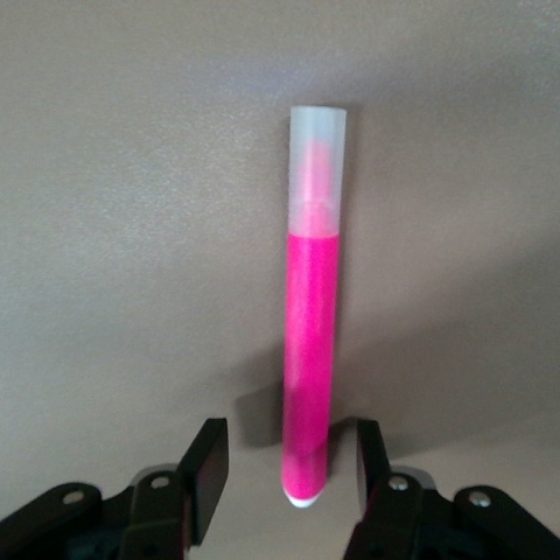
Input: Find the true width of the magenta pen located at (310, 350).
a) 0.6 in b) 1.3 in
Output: a)
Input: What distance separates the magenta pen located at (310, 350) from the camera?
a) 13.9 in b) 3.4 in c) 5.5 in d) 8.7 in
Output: c)
